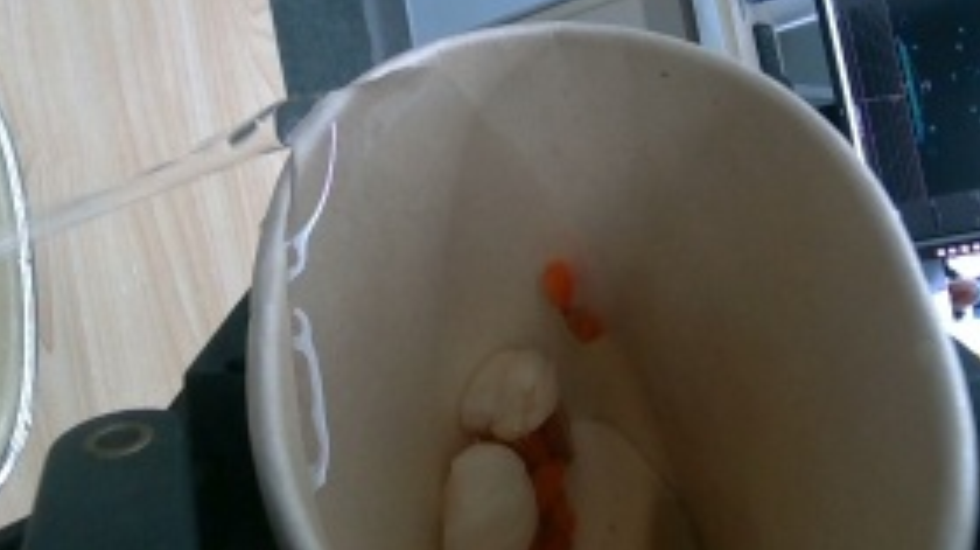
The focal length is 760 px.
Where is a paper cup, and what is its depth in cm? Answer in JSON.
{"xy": [803, 352], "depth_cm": 9.2}
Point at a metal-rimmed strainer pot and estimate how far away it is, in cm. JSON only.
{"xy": [15, 260], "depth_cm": 21.1}
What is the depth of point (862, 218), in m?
0.08
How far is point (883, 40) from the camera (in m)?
1.59
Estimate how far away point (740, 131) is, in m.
0.10
